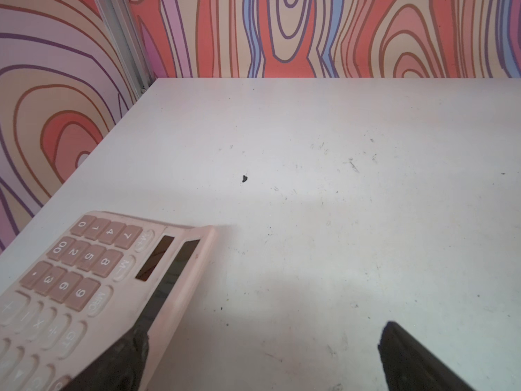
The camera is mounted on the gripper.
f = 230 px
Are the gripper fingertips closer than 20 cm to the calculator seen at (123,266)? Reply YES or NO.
YES
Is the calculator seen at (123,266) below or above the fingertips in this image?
above
